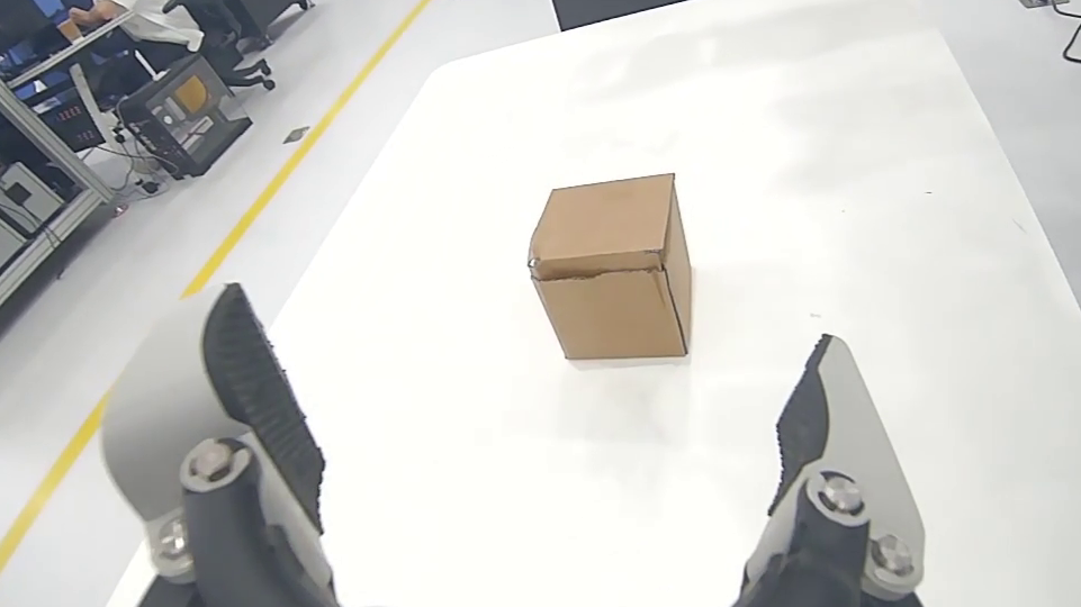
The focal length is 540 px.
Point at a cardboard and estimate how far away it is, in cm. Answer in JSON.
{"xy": [609, 263], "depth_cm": 29.3}
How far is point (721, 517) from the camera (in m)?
0.265
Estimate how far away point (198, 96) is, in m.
2.815
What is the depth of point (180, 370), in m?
0.084
